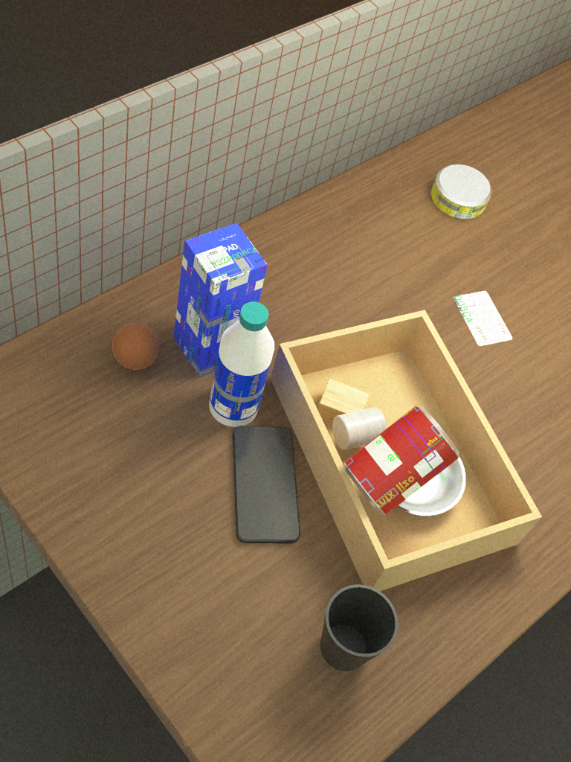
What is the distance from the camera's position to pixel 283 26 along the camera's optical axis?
3.07m

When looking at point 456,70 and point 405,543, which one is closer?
point 405,543

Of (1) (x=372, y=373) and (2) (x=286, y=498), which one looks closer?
(2) (x=286, y=498)

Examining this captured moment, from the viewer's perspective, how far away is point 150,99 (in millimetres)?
1123

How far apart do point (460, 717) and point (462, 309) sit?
0.99 metres

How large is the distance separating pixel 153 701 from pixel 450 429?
49.0cm

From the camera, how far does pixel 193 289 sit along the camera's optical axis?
1.10 metres

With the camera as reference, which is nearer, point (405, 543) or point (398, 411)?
point (405, 543)

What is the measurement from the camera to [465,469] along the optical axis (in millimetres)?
1178

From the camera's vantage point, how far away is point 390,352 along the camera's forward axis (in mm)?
1257

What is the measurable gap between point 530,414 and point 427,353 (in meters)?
0.16

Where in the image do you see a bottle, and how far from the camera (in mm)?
(242, 367), 1058 mm

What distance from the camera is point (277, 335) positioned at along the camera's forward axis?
4.094 ft

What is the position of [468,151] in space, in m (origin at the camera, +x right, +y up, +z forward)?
(0.288, 0.360, 1.509)

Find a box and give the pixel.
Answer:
(215, 292)

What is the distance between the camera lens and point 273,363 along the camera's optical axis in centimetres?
122.3

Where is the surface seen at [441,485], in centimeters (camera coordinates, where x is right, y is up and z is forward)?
(18.7, -12.5, 115.4)

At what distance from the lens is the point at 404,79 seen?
4.865 feet

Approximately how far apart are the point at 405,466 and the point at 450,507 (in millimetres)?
123
